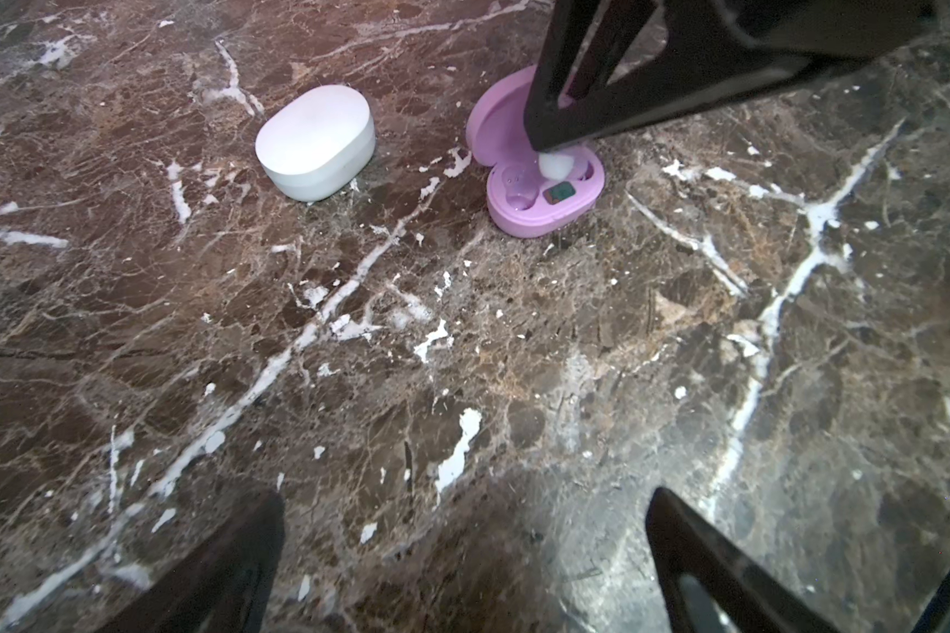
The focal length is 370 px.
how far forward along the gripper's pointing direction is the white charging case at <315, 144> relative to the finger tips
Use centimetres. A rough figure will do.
13

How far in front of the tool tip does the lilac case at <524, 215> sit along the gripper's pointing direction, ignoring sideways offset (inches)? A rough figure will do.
4

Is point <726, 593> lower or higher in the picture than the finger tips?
Lower

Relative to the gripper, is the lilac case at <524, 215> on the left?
No

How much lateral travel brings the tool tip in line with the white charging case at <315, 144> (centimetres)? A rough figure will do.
left: 7

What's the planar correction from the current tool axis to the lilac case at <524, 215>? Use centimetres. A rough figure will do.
right: 3, up: 4

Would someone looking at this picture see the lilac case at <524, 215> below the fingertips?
No

